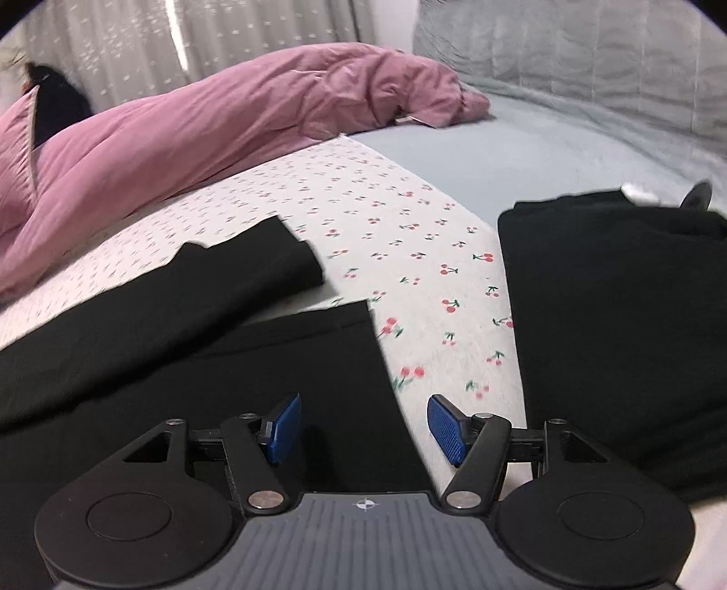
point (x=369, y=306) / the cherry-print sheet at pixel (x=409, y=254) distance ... 7 centimetres.
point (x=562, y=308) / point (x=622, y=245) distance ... 7 centimetres.
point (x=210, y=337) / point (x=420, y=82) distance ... 63 centimetres.
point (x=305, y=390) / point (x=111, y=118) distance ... 83 centimetres.
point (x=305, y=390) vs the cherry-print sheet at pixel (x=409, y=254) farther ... The cherry-print sheet at pixel (x=409, y=254).
